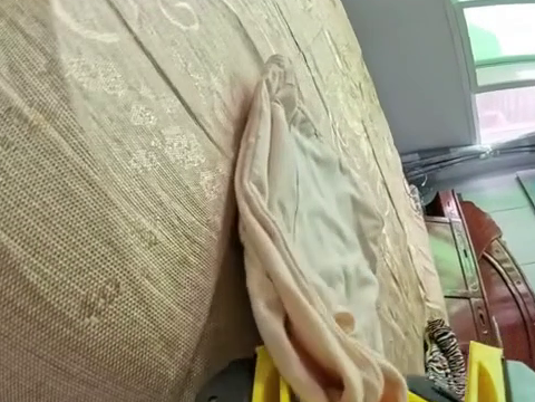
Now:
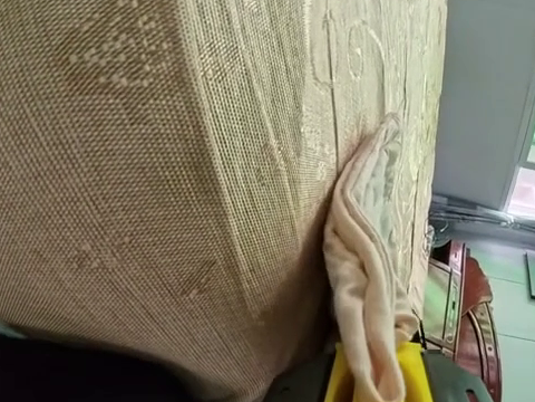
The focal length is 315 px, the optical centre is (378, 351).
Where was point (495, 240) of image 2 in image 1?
[481, 175]
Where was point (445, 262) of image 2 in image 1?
[441, 215]
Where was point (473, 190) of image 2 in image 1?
[439, 135]
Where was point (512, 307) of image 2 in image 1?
[524, 234]
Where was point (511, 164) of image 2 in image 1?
[464, 95]
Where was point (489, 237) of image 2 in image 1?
[475, 174]
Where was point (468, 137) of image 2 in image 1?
[411, 87]
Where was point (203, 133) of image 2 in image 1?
moved
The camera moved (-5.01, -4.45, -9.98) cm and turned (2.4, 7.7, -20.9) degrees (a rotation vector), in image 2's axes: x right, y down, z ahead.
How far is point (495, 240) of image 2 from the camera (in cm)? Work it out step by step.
In image 1: (481, 175)
Lens distortion: too large to triangulate
Estimated depth ≈ 313.5 cm
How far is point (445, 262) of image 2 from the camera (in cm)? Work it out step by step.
In image 1: (441, 215)
Lens distortion: too large to triangulate
Estimated depth ≈ 264.1 cm
